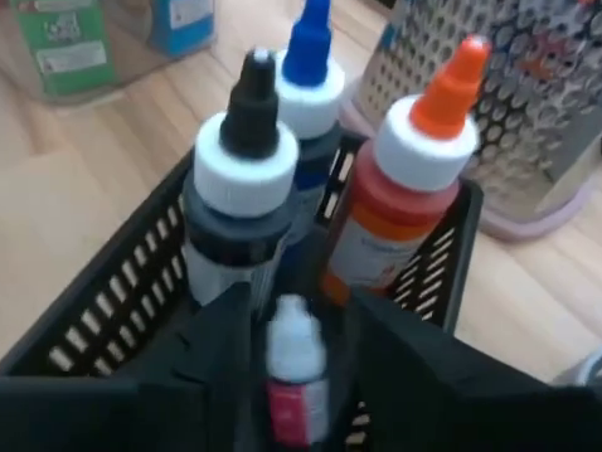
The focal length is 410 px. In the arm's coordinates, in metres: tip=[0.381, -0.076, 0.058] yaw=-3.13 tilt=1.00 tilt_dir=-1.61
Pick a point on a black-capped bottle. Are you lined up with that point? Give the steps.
Black-capped bottle: pixel (239, 188)
Spot straight below the gripper: (289, 348)
Gap right in the picture ≈ -0.019 m
Gap up in the picture ≈ 0.017 m
Picture right, in the arm's axes = (cos(yaw), sin(yaw)) = (cos(-3.13), sin(-3.13)) = (-1.000, -0.012)
Picture up, in the arm's axes = (-sin(yaw), cos(yaw)) = (0.012, -1.000)
Move = gap right × picture right + gap up × picture up = -0.019 × (-1.000, -0.012) + 0.017 × (0.012, -1.000) = (0.019, -0.017) m
Goal = tip + move = (0.381, -0.076) + (0.019, -0.017) = (0.400, -0.093) m
Distance to move = √(0.019² + (-0.017)²) = 0.025 m
Lined up (within 0.02 m)? 0.025 ≥ 0.02, so no
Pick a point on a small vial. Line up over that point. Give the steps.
Small vial: pixel (295, 369)
Spot straight below the gripper: (289, 348)
Gap right in the picture ≈ 0.002 m
Gap up in the picture ≈ -0.007 m
Picture right, in the arm's axes = (cos(yaw), sin(yaw)) = (cos(-3.13), sin(-3.13)) = (-1.000, -0.012)
Picture up, in the arm's axes = (-sin(yaw), cos(yaw)) = (0.012, -1.000)
Move = gap right × picture right + gap up × picture up = 0.002 × (-1.000, -0.012) + (-0.007) × (0.012, -1.000) = (-0.002, 0.007) m
Goal = tip + move = (0.381, -0.076) + (-0.002, 0.007) = (0.379, -0.069) m
Distance to move = √((-0.002)² + 0.007²) = 0.007 m
Lined up before moving (within 0.02 m)? 0.007 < 0.02, so yes
